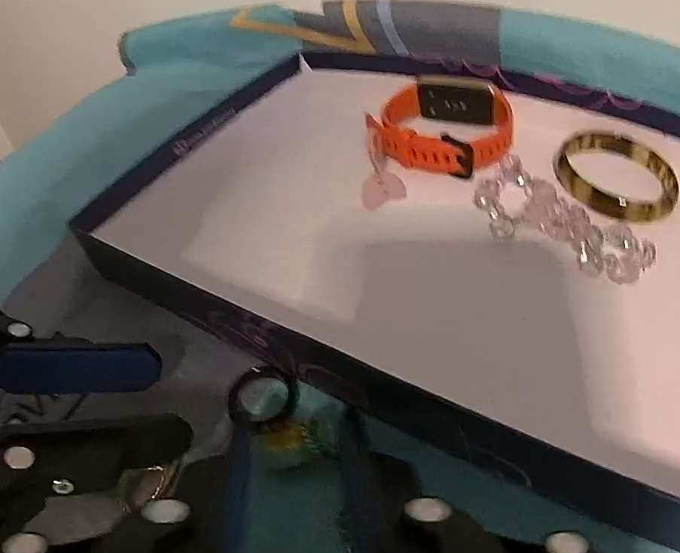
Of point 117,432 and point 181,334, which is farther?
point 181,334

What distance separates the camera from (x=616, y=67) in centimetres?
22.6

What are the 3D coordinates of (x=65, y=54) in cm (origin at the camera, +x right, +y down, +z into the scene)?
(-43.5, -37.7, 59.7)

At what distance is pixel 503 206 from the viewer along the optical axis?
18.0cm

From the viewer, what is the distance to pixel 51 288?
200 millimetres

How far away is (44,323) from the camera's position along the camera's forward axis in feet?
0.597

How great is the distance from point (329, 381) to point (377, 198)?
3.74 inches

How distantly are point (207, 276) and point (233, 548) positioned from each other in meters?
0.127

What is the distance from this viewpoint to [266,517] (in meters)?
0.114

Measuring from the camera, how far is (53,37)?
579 mm

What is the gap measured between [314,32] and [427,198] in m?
0.227

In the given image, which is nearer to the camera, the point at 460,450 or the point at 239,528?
the point at 239,528

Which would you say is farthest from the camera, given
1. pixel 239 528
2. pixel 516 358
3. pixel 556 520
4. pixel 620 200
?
pixel 620 200

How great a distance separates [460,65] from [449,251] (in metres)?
0.121

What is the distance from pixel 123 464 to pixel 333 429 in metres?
0.060

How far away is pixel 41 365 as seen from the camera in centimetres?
11.8

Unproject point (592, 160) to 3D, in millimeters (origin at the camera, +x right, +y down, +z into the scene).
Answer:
(124, -58, 197)

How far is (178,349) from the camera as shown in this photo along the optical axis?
162mm

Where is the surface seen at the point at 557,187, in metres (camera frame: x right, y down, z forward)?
(0.097, -0.041, 0.187)

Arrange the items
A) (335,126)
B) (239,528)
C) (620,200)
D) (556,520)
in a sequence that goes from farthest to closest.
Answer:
1. (335,126)
2. (620,200)
3. (556,520)
4. (239,528)

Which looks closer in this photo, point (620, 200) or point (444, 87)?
point (620, 200)

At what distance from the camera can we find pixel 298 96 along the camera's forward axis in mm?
270

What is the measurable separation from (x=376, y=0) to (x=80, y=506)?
353 millimetres
